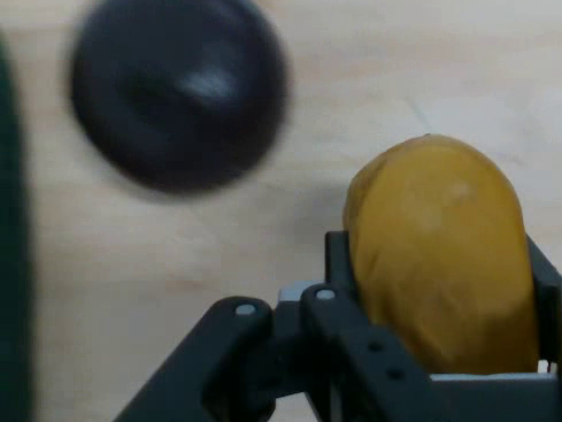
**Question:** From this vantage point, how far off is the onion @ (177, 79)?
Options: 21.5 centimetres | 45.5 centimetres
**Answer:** 21.5 centimetres

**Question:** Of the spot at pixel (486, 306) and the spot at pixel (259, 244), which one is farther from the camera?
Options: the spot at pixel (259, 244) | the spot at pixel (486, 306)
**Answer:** the spot at pixel (259, 244)

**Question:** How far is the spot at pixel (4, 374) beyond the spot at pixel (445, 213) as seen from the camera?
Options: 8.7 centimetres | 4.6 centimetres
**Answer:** 8.7 centimetres

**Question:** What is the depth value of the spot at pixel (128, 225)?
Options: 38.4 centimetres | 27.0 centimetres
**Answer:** 27.0 centimetres

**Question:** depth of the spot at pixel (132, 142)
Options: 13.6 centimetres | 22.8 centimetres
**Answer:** 22.8 centimetres

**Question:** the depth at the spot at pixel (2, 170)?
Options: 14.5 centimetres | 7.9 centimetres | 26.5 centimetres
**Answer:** 26.5 centimetres

